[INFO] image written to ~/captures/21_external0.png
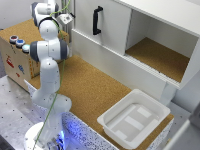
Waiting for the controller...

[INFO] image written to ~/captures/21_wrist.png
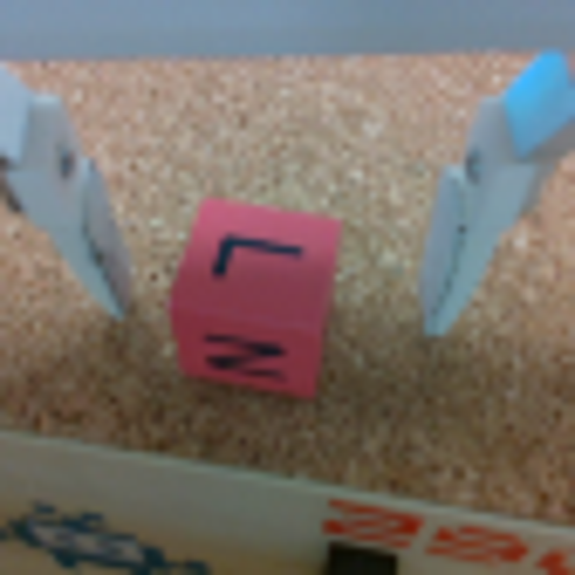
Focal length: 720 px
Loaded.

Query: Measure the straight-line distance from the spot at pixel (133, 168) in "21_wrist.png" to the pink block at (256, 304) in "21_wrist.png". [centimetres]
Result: 9.6cm
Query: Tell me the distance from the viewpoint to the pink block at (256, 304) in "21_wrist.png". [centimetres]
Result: 16.1cm
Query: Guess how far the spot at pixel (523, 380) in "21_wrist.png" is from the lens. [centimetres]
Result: 19.2cm
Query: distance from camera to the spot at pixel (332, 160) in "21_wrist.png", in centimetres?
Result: 23.9cm
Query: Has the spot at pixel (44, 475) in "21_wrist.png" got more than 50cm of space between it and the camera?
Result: No
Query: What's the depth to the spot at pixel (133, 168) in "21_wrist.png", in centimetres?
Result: 23.5cm
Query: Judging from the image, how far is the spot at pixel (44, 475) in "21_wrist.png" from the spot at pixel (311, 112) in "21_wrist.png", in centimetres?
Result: 14.6cm
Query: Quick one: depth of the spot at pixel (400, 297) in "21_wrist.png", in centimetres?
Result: 20.7cm
